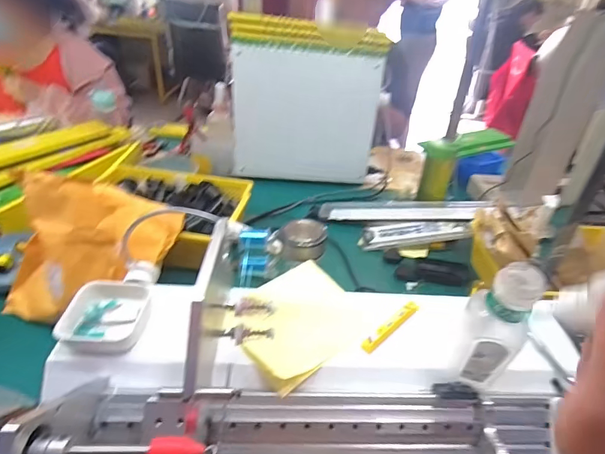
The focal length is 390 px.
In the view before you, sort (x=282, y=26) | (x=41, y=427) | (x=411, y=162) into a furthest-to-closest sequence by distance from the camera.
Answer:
1. (x=411, y=162)
2. (x=282, y=26)
3. (x=41, y=427)

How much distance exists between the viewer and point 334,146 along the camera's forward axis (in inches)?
39.99

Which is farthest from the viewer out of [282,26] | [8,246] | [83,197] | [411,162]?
[411,162]

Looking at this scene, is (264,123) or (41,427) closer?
(41,427)

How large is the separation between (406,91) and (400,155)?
5.537 ft

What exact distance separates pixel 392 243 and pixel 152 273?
47.0cm

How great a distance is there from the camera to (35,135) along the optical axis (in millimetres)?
973

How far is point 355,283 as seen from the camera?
0.74m

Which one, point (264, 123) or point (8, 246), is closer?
point (8, 246)

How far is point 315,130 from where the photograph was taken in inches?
39.32

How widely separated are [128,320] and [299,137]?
2.151 ft

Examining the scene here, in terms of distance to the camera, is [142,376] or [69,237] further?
[69,237]

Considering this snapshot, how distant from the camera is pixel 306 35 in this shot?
2.749 ft

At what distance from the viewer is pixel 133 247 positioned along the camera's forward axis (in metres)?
0.67

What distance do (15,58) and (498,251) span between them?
5.061ft

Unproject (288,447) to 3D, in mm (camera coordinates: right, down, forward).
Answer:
(-12, 220, 398)

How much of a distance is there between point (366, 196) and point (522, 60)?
1859 mm

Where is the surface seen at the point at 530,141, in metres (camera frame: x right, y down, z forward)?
(0.506, -0.190, 0.816)

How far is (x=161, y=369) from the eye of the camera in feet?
1.44

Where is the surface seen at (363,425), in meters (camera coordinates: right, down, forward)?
(0.065, 0.208, 0.409)

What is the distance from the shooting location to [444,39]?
237.5cm

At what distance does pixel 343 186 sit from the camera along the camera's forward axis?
42.93 inches

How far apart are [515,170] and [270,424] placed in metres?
0.77
